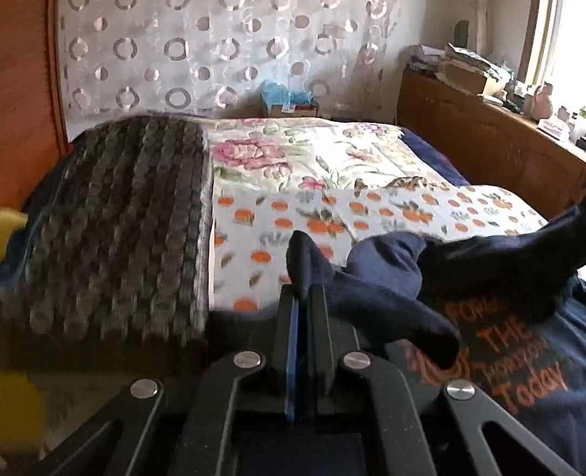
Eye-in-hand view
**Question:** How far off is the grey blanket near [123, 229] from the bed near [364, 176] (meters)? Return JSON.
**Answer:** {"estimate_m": 0.957}

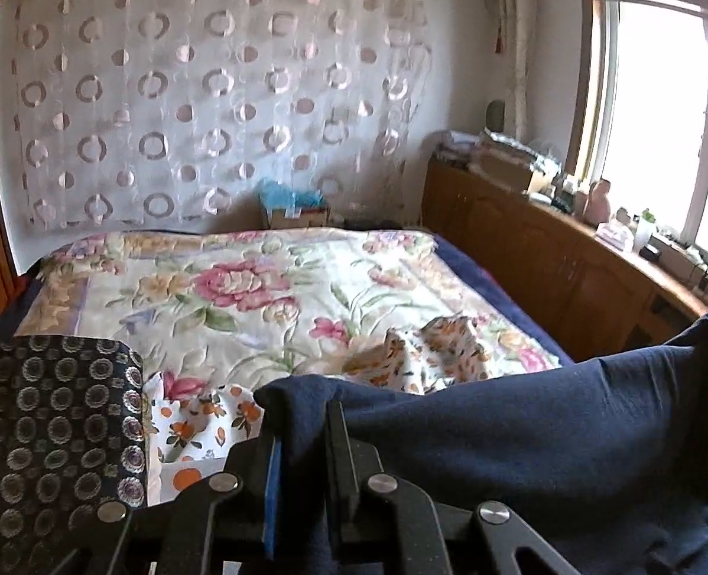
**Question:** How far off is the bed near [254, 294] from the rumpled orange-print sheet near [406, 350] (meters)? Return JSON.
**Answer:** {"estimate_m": 0.425}

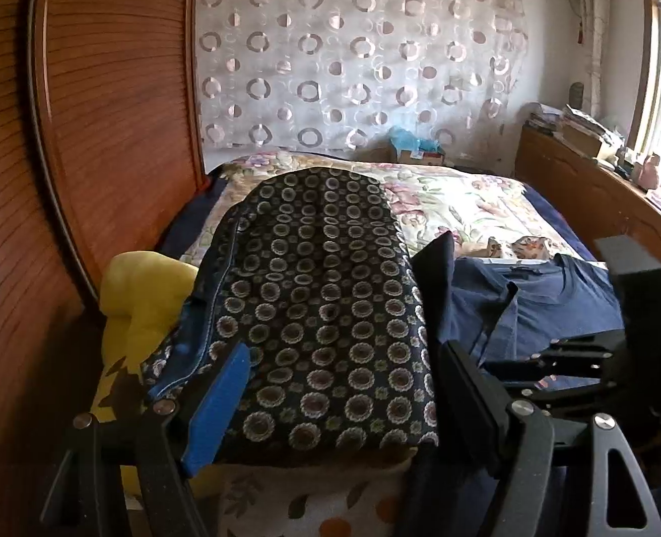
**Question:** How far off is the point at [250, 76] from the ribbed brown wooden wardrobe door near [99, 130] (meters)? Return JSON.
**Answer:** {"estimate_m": 1.450}

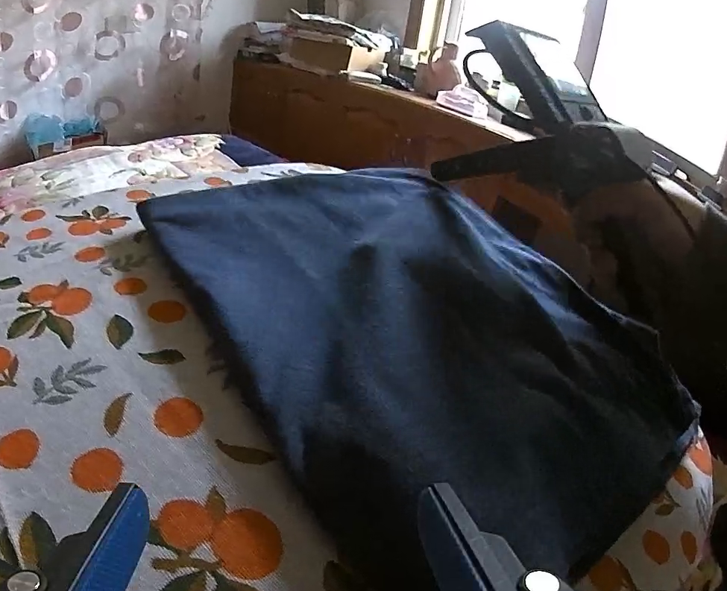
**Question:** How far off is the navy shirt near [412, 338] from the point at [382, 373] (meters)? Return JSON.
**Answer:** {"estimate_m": 0.031}

